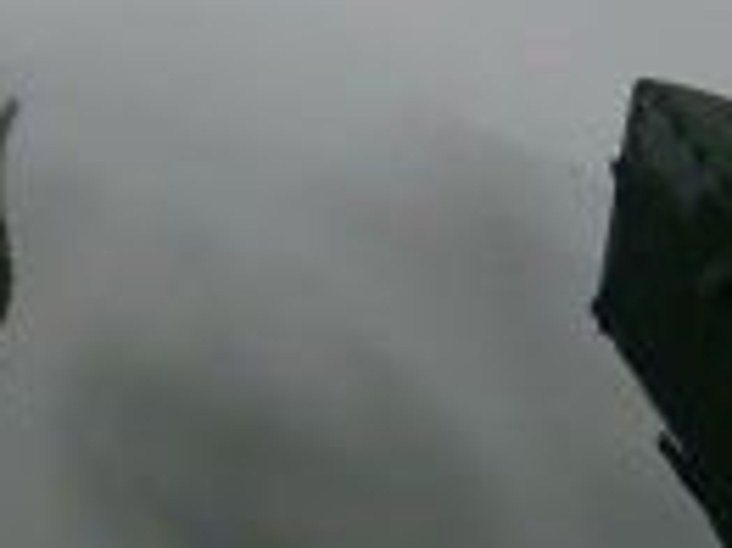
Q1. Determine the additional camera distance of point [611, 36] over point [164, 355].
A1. approx. 0.026 metres

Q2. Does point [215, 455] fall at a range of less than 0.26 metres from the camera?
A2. yes

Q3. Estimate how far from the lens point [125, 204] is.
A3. approx. 0.131 metres

